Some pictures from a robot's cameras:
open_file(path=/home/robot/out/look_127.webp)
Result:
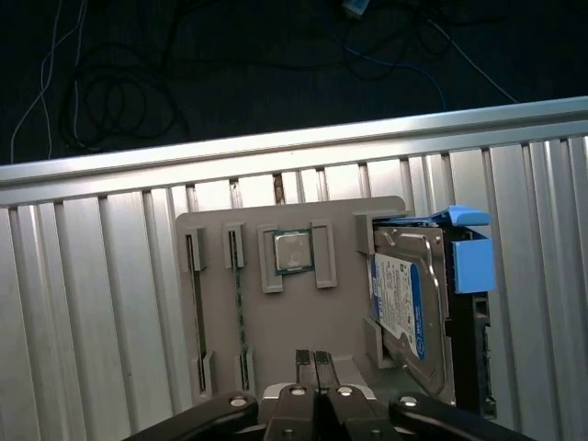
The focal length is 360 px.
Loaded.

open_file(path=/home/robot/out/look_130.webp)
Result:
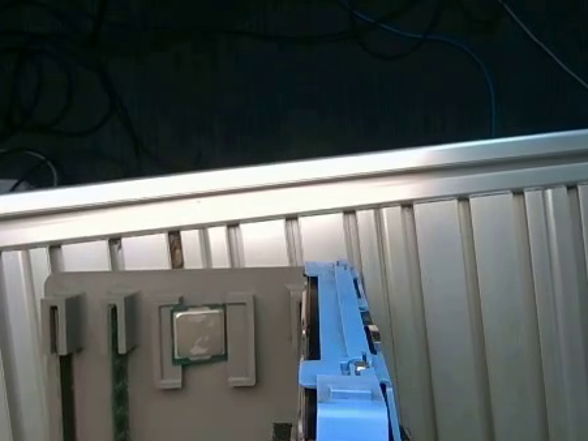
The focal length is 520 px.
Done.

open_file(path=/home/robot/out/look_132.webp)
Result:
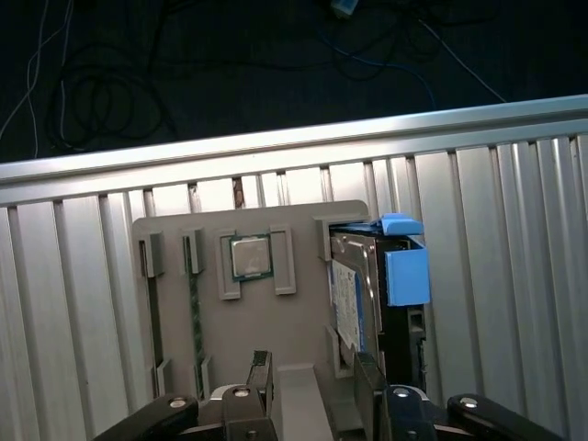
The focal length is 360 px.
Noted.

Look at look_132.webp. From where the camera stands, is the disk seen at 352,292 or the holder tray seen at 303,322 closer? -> the disk
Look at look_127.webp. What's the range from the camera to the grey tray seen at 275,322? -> around 12.9in
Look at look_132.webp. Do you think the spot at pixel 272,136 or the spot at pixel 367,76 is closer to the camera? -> the spot at pixel 272,136
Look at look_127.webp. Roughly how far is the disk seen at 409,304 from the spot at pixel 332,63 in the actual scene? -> around 44.8in
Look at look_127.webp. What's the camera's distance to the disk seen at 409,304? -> around 9.1in
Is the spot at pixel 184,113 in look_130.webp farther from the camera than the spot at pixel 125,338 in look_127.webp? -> yes
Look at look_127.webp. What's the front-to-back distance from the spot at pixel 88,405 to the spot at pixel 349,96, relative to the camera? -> around 34.7in
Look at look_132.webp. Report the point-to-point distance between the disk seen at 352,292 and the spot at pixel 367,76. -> around 44.8in
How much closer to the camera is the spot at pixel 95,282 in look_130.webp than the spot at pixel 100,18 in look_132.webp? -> 32.0in
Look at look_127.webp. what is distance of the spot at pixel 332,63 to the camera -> around 47.4in
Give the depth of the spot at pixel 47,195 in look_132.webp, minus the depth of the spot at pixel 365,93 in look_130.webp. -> -36.2in
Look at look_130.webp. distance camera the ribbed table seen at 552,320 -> around 13.9in
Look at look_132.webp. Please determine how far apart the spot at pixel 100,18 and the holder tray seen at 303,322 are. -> around 50.7in
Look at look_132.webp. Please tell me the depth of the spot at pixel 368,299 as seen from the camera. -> around 7.4in
